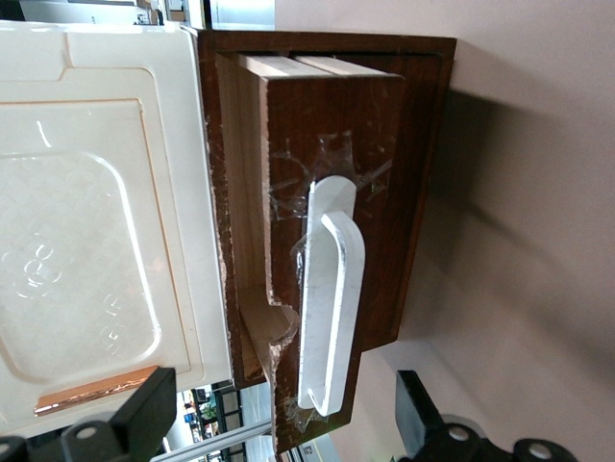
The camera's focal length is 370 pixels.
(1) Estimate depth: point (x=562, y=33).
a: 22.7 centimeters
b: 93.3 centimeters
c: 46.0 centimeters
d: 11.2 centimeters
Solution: a
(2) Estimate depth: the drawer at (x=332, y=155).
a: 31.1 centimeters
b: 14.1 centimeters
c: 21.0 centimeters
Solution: c
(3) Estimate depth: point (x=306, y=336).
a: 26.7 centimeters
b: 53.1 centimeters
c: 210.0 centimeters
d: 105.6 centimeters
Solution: a
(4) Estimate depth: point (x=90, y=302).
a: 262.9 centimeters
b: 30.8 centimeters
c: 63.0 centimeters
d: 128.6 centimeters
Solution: b
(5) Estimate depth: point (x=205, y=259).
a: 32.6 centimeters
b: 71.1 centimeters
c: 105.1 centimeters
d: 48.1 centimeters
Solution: a
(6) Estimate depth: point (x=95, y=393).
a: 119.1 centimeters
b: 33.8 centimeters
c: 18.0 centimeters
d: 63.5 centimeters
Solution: b
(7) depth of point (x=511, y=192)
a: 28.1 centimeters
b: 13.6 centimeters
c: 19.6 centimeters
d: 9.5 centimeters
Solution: a
